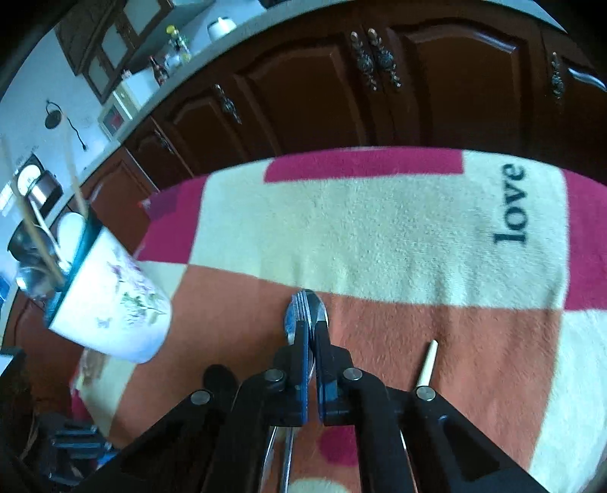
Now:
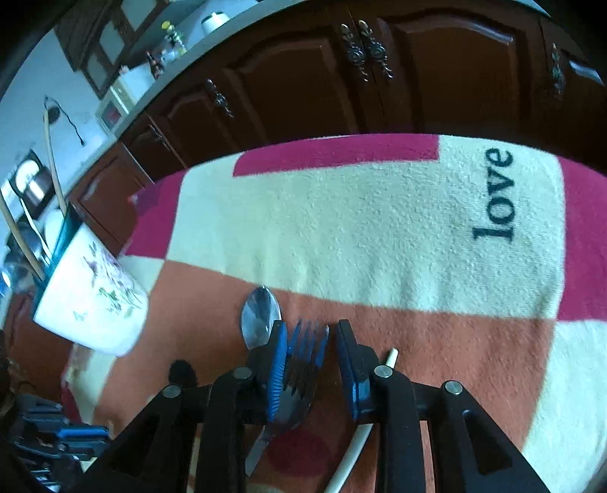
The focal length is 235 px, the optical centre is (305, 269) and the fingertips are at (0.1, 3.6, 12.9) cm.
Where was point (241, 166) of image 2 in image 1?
[272, 173]
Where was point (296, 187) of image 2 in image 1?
[333, 195]
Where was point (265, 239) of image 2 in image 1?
[302, 244]
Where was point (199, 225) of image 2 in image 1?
[225, 231]
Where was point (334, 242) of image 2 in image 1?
[373, 247]
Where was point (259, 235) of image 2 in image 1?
[294, 240]
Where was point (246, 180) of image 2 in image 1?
[278, 187]
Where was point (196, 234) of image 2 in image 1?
[223, 239]
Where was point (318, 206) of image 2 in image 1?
[356, 214]
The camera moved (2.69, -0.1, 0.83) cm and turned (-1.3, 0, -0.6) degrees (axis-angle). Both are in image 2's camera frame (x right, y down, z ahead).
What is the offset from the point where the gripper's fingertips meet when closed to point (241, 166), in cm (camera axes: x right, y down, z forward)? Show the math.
Match in image 1: (272, 173)
Lens distortion: too large to triangulate
Depth by eye ≈ 18.2 cm
Right of the camera ≈ -5.5 cm
Down from the camera ≈ -8.8 cm
Offset = (right, down, depth) - fingertips = (-5.5, -8.8, 18.2) - (0.1, 3.6, 12.9) = (-5.6, -12.4, 5.3) cm
Would the fingertips close on that exact spot? no
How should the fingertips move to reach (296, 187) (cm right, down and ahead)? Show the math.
Match in image 1: (333, 195)
Lens distortion: small
With the camera's turn undone = (333, 195) rotated by (1.3, 0, 0.6) degrees = (334, 189)
Shift in x = 334 - 296 = 38 px
Pixels from centre = 334 - 305 = 29 px
Depth = (focal length * move right - pixels from centre * move ahead) / shift = (235 * 2.69 - 29 * 0.83) / 38 = (632.15 - 24.07) / 38 = 608.08 / 38 = 16.0 cm
Right of the camera ≈ -0.7 cm
Down from the camera ≈ -5.9 cm
Offset = (right, down, depth) - fingertips = (-0.7, -5.9, 16.0) - (0.1, 3.6, 12.9) = (-0.8, -9.5, 3.1) cm
Would the fingertips close on that exact spot? no
